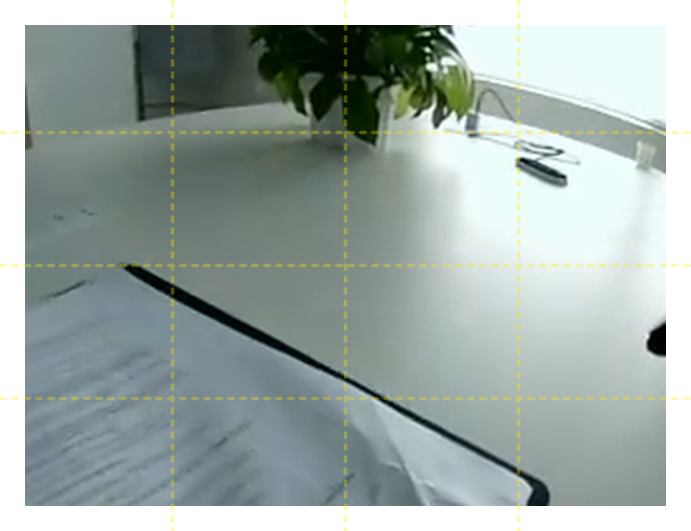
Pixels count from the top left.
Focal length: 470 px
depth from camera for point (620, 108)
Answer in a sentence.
Point (620, 108) appears at a camera distance of 72.7 inches.

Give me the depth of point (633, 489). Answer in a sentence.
The range from the camera to point (633, 489) is 7.1 inches.

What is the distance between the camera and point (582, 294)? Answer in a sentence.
Relative to the camera, point (582, 294) sits at a depth of 14.4 inches.

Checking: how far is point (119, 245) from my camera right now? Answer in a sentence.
From the lens, point (119, 245) is about 14.5 inches away.

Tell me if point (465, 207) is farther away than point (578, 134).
no

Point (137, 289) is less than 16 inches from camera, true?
yes

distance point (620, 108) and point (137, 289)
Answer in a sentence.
The estimated distance from point (137, 289) to point (620, 108) is 89.4 inches.

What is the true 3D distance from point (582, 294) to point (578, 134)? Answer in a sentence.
The 3D distance between point (582, 294) and point (578, 134) comes to 77.7 inches.

